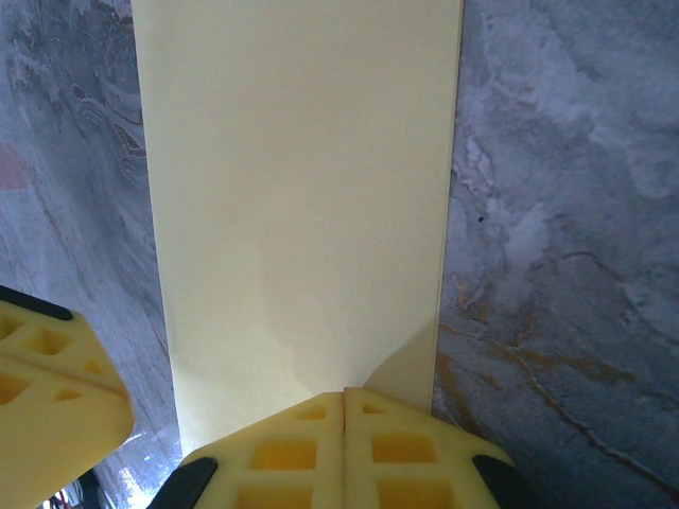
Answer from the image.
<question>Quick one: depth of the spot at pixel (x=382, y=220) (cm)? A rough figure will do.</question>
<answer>8 centimeters</answer>
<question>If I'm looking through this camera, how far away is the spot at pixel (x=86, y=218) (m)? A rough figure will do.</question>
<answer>0.20 meters</answer>
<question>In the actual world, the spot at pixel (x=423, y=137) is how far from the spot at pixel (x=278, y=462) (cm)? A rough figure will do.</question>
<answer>6 centimeters</answer>
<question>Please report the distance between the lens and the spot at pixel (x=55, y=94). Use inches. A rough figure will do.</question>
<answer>8 inches</answer>
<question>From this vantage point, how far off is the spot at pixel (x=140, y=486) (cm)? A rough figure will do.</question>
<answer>23 centimeters</answer>
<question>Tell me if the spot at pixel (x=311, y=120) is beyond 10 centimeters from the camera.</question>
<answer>no</answer>
